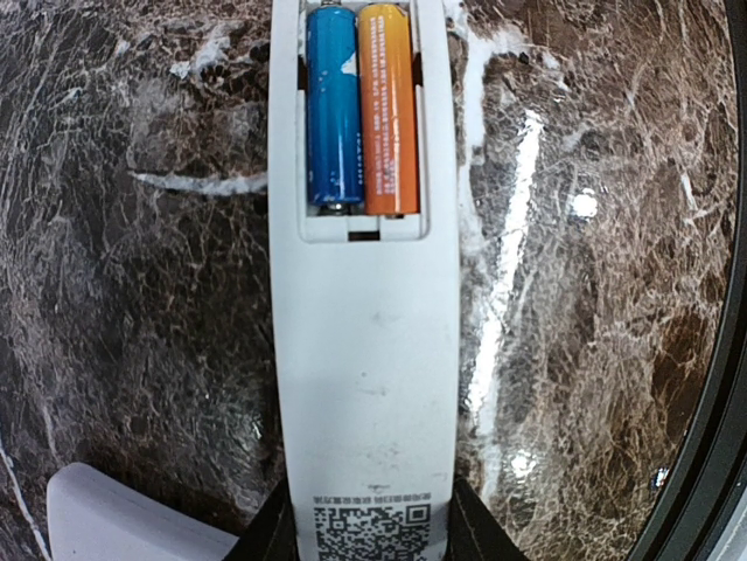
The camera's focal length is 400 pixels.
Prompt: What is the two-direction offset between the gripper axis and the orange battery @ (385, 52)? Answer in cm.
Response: right 0.2; up 9.9

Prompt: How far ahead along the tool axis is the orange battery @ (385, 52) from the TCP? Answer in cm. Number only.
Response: 1.7

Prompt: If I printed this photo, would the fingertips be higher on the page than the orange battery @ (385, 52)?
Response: no

